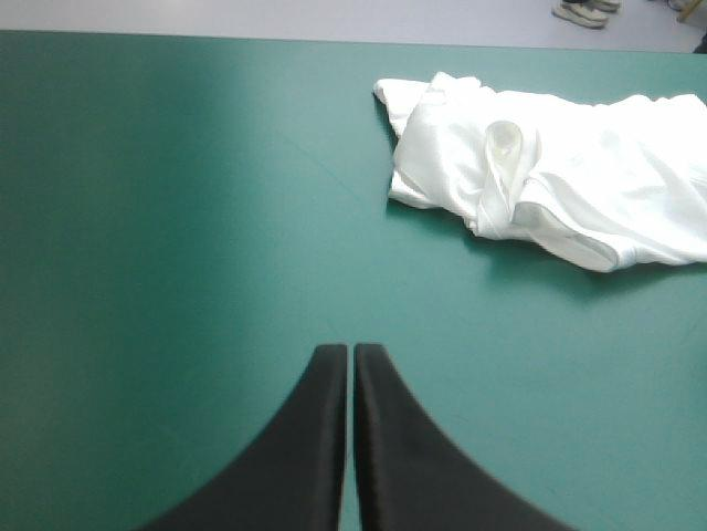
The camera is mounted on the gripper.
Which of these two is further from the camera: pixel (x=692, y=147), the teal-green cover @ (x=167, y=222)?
pixel (x=692, y=147)
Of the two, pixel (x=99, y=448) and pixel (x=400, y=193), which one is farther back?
pixel (x=400, y=193)
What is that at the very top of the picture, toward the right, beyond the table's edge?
Someone's shoes on the floor.
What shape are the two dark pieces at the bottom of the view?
They are wedge-like, each tapering to a narrow, blunt tip, with straight inner edges side by side.
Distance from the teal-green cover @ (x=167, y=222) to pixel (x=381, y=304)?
18 centimetres
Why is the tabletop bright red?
It's actually dark green.
